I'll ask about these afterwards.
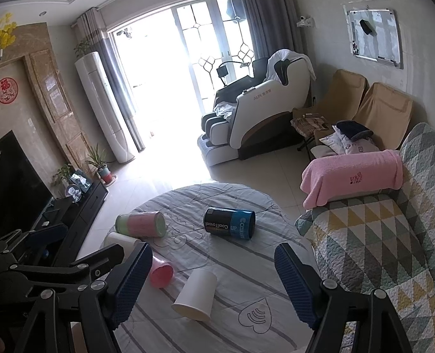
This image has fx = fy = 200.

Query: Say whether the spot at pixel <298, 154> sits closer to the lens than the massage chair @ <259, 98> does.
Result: No
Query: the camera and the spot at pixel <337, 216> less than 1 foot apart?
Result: No
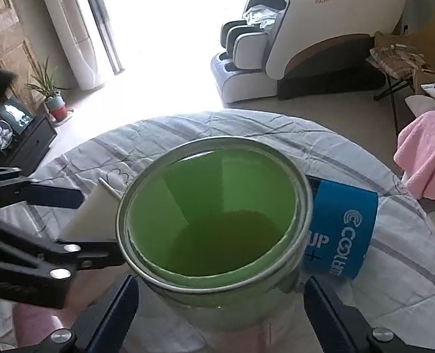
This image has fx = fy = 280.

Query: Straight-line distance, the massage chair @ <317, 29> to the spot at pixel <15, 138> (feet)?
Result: 6.4 feet
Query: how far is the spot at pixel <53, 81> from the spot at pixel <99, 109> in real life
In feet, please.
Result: 2.0 feet
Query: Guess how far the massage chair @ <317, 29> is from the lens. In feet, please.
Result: 4.4 feet
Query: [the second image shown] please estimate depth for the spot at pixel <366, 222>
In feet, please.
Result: 0.5 feet
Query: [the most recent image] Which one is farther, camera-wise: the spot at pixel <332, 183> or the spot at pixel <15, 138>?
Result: The spot at pixel <15, 138>
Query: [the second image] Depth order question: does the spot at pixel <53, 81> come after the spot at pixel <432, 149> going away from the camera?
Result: Yes
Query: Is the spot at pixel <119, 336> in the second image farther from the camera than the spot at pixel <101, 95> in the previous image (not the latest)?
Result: No
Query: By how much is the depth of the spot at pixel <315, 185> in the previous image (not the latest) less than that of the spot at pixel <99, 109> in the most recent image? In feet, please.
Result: 4.0 feet
